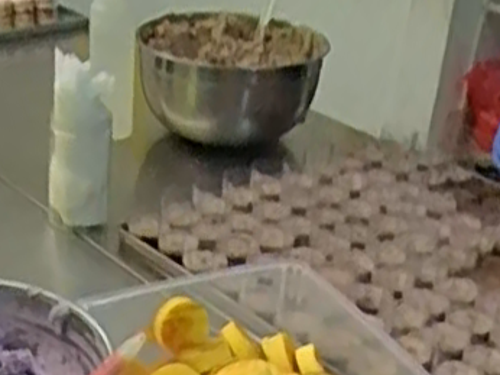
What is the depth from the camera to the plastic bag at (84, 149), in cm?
129.8
